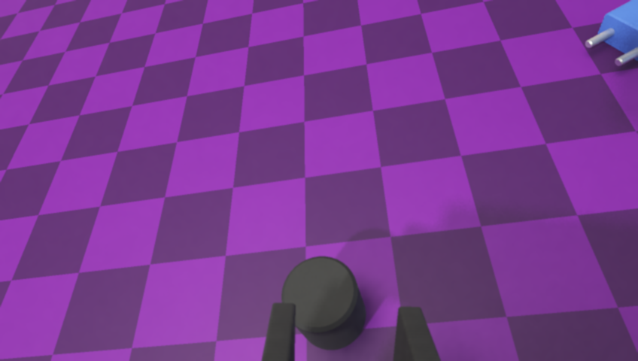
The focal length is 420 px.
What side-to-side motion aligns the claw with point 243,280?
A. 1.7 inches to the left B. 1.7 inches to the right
A
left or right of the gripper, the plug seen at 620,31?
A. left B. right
B
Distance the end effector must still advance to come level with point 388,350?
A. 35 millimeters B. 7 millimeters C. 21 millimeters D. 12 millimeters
A
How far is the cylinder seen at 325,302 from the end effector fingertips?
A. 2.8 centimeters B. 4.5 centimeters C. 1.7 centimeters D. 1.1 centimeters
A
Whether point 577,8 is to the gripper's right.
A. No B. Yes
B
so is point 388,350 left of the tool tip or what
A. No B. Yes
A
